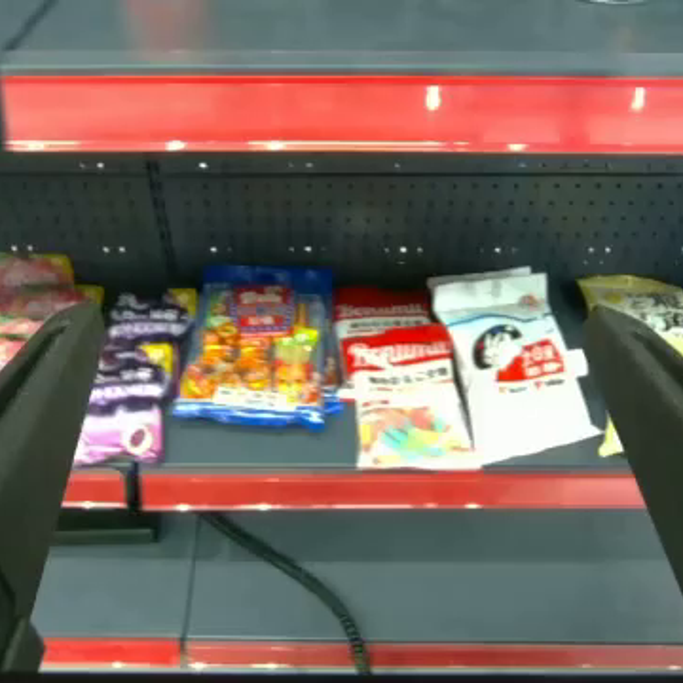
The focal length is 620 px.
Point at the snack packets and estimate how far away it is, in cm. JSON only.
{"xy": [262, 351], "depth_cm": 69.8}
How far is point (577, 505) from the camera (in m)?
0.642
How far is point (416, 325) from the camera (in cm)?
73.0
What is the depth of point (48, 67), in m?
0.338
